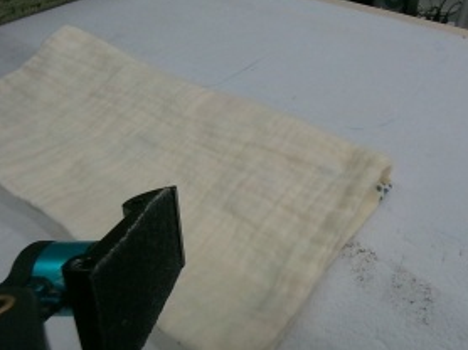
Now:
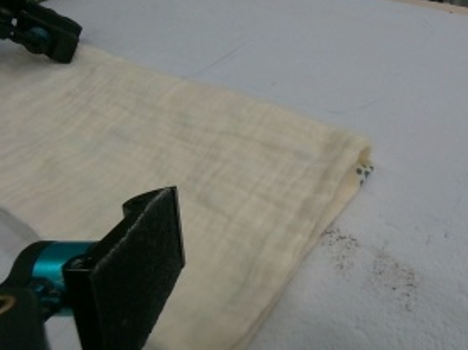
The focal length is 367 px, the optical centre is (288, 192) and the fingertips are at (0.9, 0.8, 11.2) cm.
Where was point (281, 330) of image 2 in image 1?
[305, 337]
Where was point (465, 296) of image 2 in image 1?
out of view
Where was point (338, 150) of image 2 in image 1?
[361, 167]
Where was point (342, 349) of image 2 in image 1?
out of view
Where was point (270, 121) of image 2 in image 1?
[295, 136]
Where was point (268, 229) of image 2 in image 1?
[293, 240]
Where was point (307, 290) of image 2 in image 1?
[329, 300]
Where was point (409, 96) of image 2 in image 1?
[425, 117]
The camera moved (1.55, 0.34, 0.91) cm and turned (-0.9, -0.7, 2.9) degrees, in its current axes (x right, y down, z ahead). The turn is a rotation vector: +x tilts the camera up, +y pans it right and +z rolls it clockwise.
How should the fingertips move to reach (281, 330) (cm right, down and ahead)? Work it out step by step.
Same point in image 1: (305, 337)
Lens distortion: small
Corrected for the turn = (305, 337) rotated by (0.9, 0.7, -2.9) degrees = (317, 329)
Shift in x = 317 - 281 = 36 px
Pixels from centre = 317 - 288 = 29 px
Depth = (focal length * move right - pixels from centre * move ahead) / shift = (367 * 1.55 - 29 * 0.91) / 36 = (568.85 - 26.39) / 36 = 542.46 / 36 = 15.1 cm
Right of the camera = (x - centre x) * depth / focal length = (281 - 288) * 15.1 / 367 = -0.3 cm
Down from the camera = (y - centre y) * depth / focal length = (330 - 192) * 15.1 / 367 = 5.7 cm
From the fingertips = (right, down, depth) - fingertips = (-0.3, 5.7, 15.1) - (0.9, 0.8, 11.2) = (-1.2, 4.9, 3.9) cm
Would closing now pinch that exact spot? no
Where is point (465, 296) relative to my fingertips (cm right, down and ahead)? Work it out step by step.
Same point in image 1: out of view, so can't triangulate
Estimated depth ~ 15.2 cm
Right of the camera = (x - centre x) * depth / focal length = (465 - 288) * 15.2 / 367 = 7.3 cm
Down from the camera = (y - centre y) * depth / focal length = (296 - 192) * 15.2 / 367 = 4.3 cm
From the fingertips = (right, down, depth) - fingertips = (7.3, 4.3, 15.2) - (0.9, 0.8, 11.2) = (6.4, 3.5, 4.0) cm
Would closing now pinch that exact spot? no
